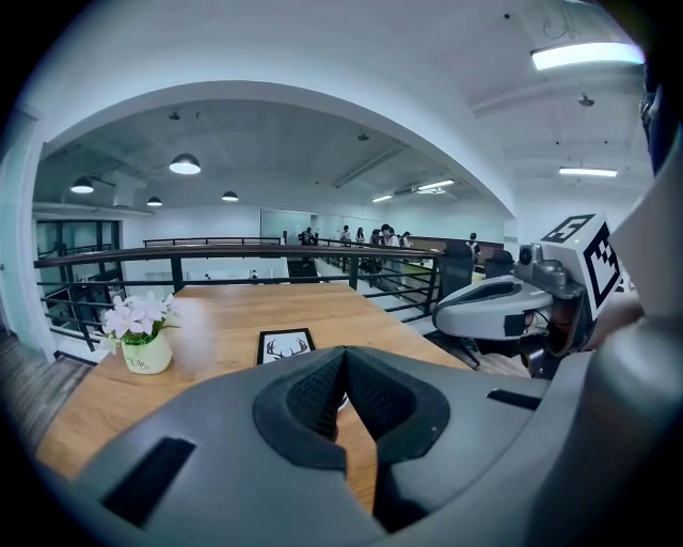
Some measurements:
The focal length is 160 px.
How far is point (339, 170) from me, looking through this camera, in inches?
About 183.8 in
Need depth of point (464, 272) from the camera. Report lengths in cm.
About 152.7 cm
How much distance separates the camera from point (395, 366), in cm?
About 7.1 cm
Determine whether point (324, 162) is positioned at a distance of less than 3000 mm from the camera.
No
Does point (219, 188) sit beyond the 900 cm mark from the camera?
No
